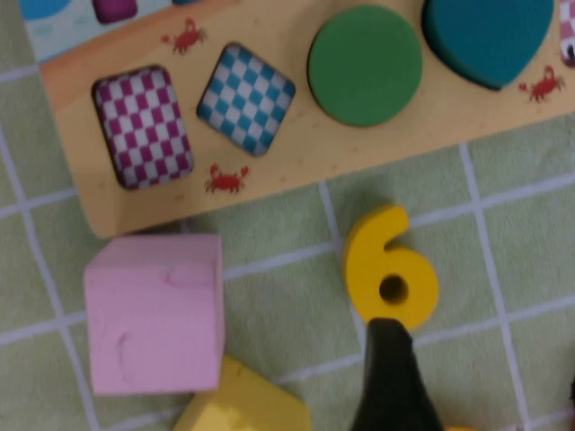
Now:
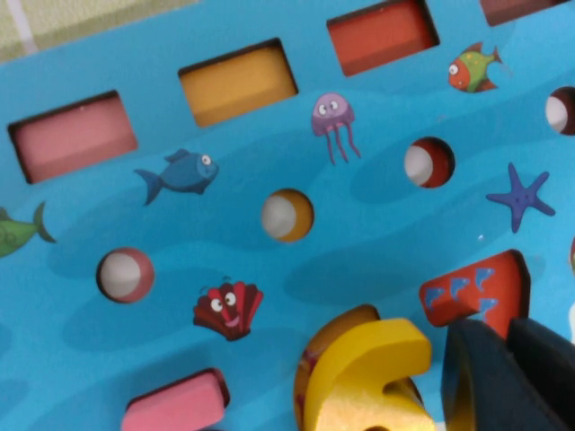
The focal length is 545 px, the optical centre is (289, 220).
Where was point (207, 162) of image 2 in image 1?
out of view
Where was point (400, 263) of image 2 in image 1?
out of view
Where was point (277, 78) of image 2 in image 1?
out of view
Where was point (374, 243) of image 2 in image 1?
out of view
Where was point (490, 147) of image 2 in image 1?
out of view
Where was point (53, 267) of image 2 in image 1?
out of view
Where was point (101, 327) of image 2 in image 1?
out of view
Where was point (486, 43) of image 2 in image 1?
out of view
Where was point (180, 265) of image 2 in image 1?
out of view
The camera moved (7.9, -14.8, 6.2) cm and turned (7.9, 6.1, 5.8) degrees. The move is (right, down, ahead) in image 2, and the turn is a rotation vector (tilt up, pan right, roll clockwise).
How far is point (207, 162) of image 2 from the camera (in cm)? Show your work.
In image 1: out of view, so can't triangulate
Estimated depth ≈ 12.6 cm
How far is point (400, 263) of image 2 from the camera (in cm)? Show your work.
In image 1: out of view, so can't triangulate
Estimated depth ≈ 13.3 cm
